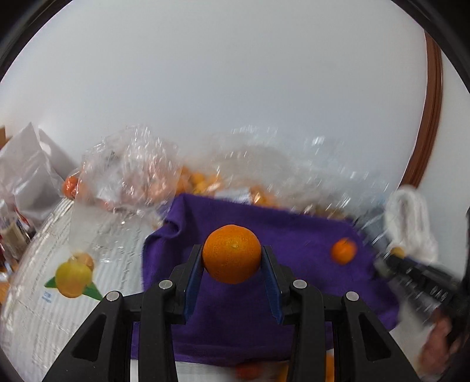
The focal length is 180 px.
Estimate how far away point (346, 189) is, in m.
0.293
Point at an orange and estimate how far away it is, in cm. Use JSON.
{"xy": [232, 248], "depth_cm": 10.4}
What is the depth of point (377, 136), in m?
0.353
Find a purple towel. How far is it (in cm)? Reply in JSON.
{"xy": [232, 326], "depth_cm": 14.7}
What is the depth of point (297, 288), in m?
0.072
